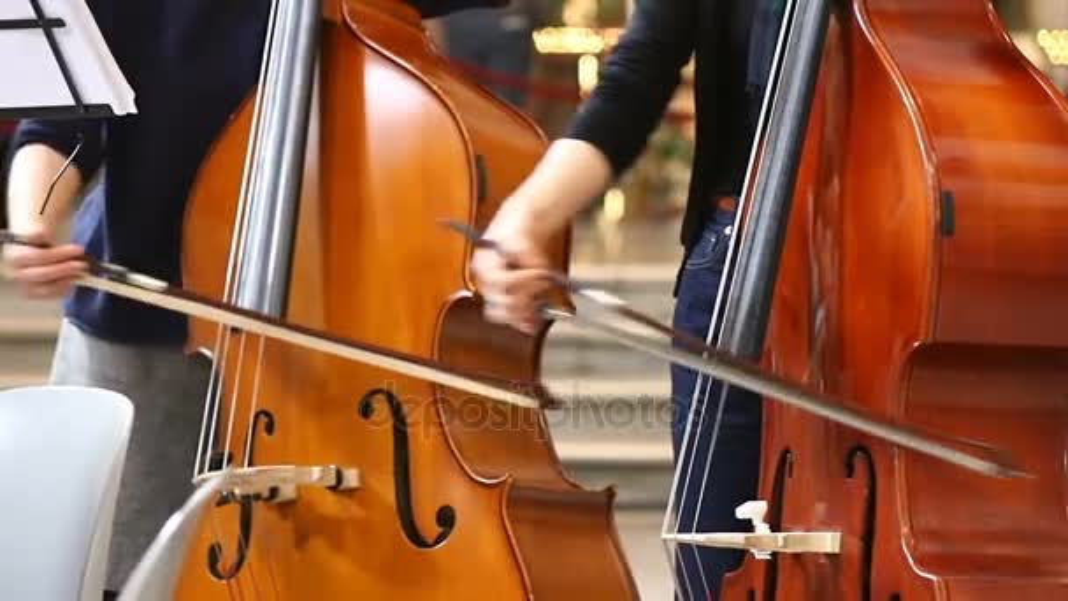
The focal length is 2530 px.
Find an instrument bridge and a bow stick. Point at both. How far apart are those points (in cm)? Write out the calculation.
Instrument bridge: at (280, 482), depth ≈ 273.0 cm
Bow stick: at (757, 378), depth ≈ 226.2 cm
Offset across the image ≈ 49.0 cm
Depth offset = 273.0 − 226.2 = 46.8 cm
Straight-line distance = √(offset across the image² + depth offset²) = √(49.0² + 46.8²) = 67.8 cm
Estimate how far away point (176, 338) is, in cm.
298.4
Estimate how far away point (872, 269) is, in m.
2.40
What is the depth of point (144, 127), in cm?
295.0
